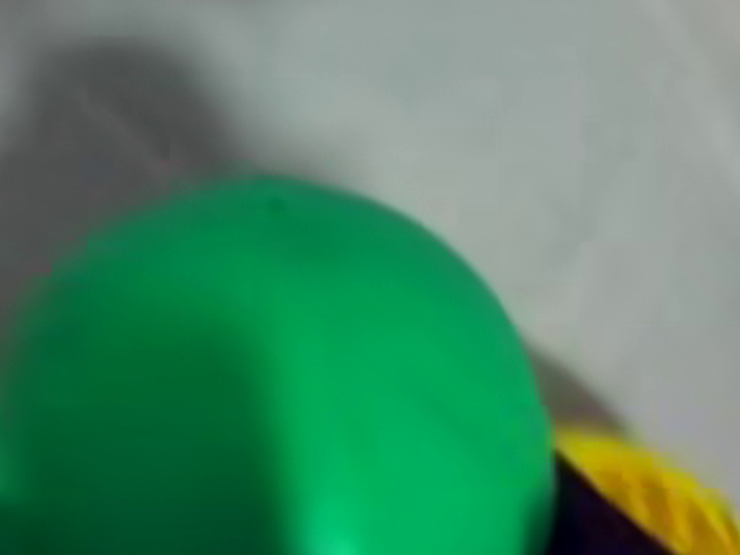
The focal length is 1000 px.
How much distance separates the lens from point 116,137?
1.062 ft

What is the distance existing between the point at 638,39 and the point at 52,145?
237 millimetres

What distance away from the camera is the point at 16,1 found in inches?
12.07

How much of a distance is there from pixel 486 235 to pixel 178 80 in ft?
0.425

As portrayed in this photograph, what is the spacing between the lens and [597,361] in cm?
40.2

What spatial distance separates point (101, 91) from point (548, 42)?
17.3 centimetres

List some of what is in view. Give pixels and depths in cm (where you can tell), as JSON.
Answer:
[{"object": "worktop", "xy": [458, 3], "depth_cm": 36.5}, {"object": "yellow basket", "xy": [666, 510]}]

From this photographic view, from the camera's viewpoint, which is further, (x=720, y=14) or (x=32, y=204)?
(x=720, y=14)

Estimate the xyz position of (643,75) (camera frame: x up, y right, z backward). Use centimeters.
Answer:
(8.3, 11.4, -39.9)

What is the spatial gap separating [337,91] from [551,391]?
0.147m

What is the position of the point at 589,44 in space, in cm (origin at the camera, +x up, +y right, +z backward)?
(9.3, 8.9, -38.8)

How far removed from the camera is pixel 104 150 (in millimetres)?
323

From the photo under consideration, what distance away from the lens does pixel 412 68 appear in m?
0.361

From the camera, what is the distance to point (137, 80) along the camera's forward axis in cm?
32.5

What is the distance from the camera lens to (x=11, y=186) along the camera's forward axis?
312 millimetres

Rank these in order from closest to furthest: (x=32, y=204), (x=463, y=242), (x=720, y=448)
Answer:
(x=32, y=204) → (x=463, y=242) → (x=720, y=448)

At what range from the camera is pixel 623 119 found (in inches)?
15.62

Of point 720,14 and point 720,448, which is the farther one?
point 720,448
